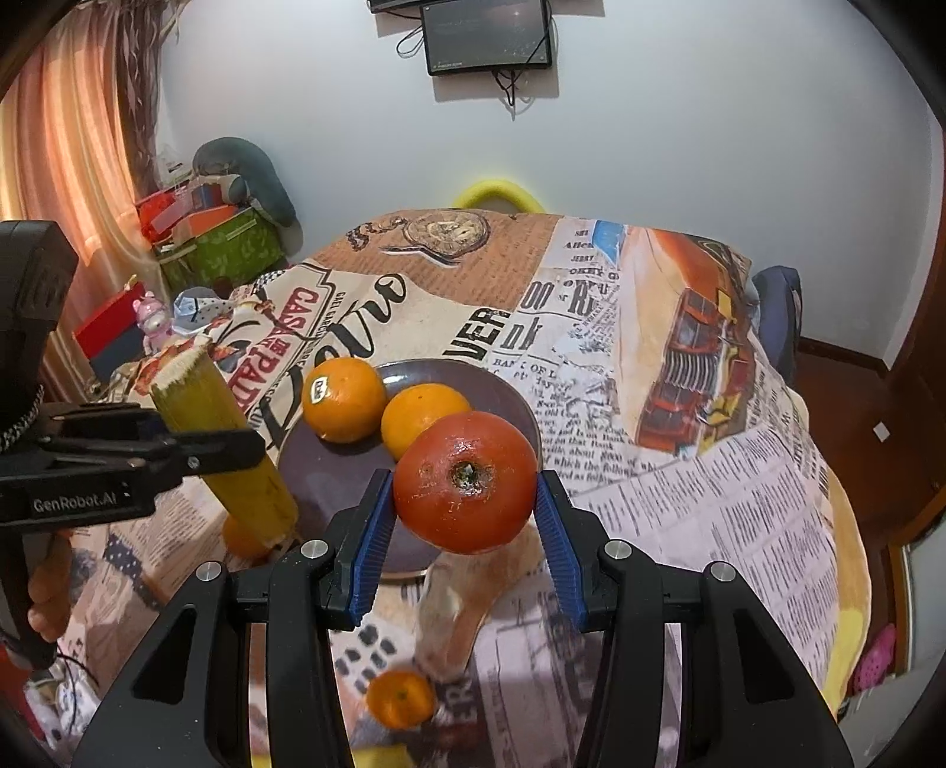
the red tomato at (465, 481) width across:
4 cm
the plate at (326, 478) z-depth:
25 cm
real distance the plate at (326, 478) to the red tomato at (465, 481):
19 cm
